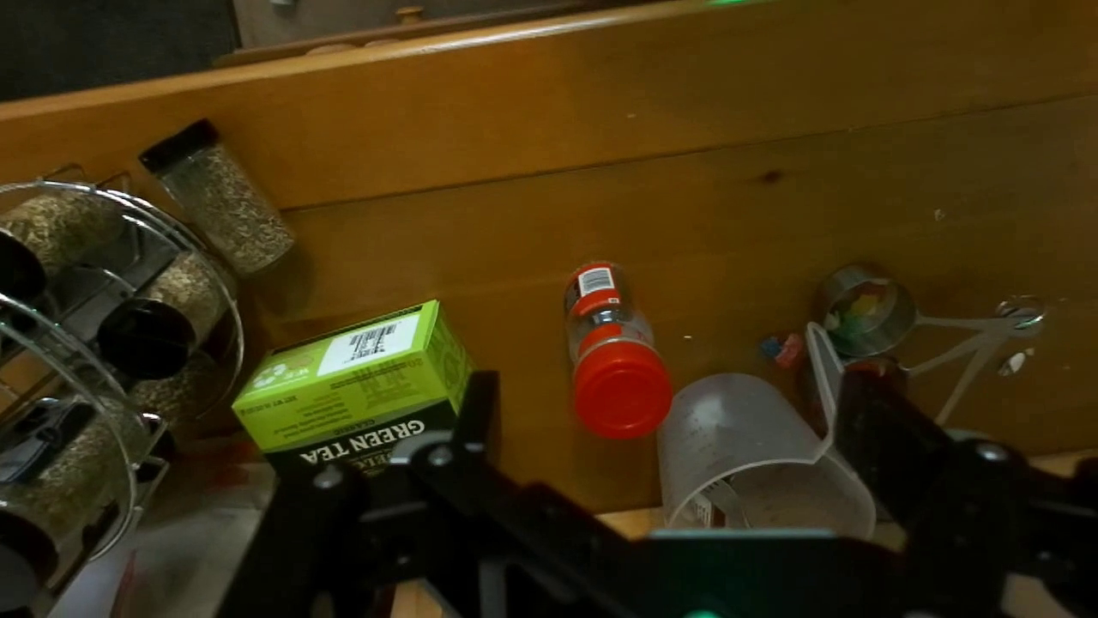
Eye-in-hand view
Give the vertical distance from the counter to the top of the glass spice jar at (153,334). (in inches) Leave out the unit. 4.4
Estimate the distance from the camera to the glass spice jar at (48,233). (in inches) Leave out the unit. 13.4
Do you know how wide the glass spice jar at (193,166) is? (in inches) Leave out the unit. 1.7
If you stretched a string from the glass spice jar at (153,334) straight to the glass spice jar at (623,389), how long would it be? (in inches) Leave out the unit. 10.0
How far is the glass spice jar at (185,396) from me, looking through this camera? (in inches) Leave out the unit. 16.1
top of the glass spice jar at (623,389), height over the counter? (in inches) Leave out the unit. 5.2
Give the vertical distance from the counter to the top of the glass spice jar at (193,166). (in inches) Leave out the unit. 1.8
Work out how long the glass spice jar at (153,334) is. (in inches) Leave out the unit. 3.2
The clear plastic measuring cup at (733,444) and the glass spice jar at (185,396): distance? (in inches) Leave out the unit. 13.9
